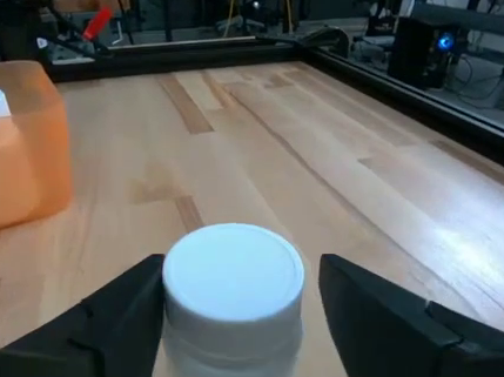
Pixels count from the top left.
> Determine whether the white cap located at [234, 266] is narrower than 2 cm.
No.
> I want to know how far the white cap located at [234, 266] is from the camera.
95 mm.
